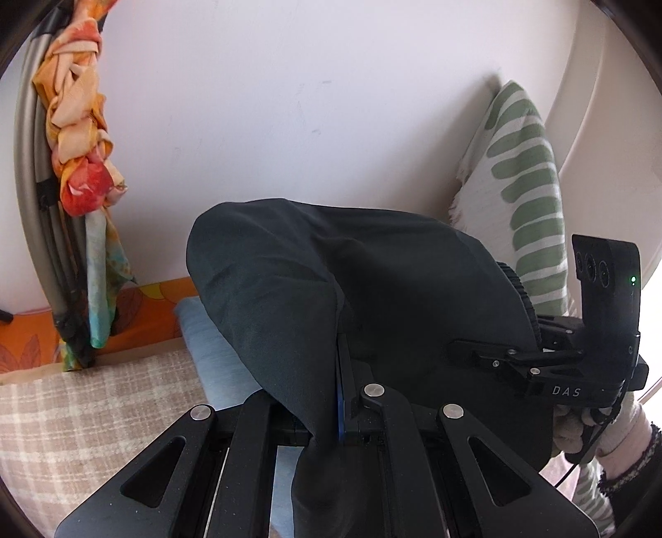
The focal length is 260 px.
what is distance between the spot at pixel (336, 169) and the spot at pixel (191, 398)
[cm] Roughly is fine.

26

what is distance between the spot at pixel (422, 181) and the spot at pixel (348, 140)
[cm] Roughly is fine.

17

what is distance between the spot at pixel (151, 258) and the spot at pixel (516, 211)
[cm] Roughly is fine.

49

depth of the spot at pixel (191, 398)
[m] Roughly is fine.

0.16

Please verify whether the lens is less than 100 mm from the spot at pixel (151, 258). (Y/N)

N

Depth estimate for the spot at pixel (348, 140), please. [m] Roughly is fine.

0.24

